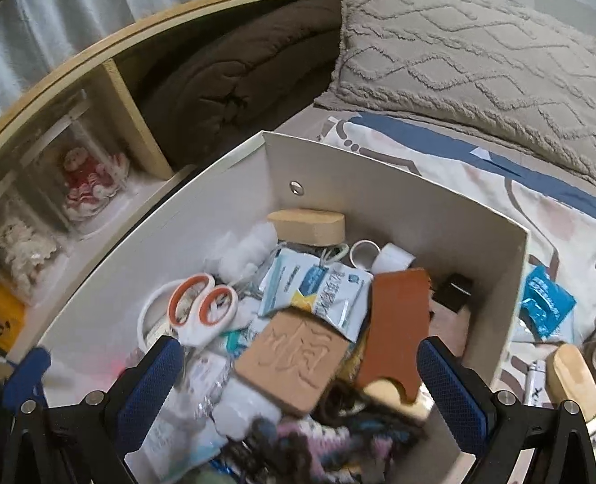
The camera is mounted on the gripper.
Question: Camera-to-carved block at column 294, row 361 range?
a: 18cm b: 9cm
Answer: a

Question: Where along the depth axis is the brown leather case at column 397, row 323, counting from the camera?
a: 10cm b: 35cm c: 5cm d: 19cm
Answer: d

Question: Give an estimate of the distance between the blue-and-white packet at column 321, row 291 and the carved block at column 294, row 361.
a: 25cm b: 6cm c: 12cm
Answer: b

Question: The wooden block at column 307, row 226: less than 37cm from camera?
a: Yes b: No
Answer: a

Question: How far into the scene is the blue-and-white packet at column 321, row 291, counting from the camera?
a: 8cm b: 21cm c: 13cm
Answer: b

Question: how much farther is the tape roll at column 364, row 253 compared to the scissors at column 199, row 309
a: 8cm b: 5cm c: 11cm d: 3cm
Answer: b

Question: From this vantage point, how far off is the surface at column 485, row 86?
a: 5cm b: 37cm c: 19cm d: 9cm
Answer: b

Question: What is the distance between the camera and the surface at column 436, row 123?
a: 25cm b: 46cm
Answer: b

